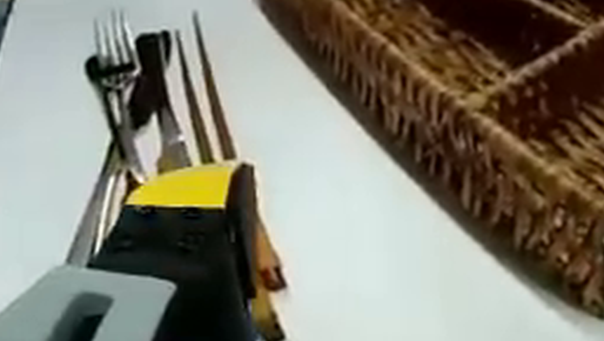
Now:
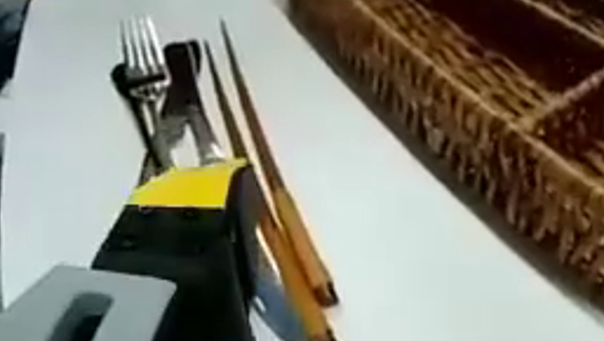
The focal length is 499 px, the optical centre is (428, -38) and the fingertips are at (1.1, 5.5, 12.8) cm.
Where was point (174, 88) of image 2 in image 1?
[142, 77]
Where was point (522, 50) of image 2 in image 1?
[489, 30]
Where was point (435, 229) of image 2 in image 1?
[390, 211]
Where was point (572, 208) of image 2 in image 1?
[524, 187]
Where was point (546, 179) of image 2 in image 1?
[496, 157]
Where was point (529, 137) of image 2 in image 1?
[478, 113]
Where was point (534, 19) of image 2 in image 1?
out of view
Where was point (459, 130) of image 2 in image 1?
[412, 109]
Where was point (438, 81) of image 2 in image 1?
[390, 59]
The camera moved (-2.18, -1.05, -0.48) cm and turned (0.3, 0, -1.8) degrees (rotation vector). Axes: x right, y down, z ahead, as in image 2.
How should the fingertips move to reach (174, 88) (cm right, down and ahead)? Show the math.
Same point in image 1: (142, 77)
Lens distortion: too large to triangulate
Estimated depth ≈ 26.3 cm
Right of the camera ≈ -15.2 cm
Down from the camera ≈ 7.6 cm
From the fingertips = (right, down, depth) - fingertips = (-15.2, 7.6, 26.3) - (1.1, 5.5, 12.8) = (-16.3, 2.1, 13.5) cm
Between the fingers? no
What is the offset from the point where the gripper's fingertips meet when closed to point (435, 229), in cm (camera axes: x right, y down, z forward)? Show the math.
Same point in image 1: (390, 211)
Lens distortion: too large to triangulate
Estimated depth ≈ 18.6 cm
Right of the camera ≈ 0.3 cm
Down from the camera ≈ 11.1 cm
From the fingertips = (right, down, depth) - fingertips = (0.3, 11.1, 18.6) - (1.1, 5.5, 12.8) = (-0.8, 5.6, 5.8) cm
Between the fingers? no
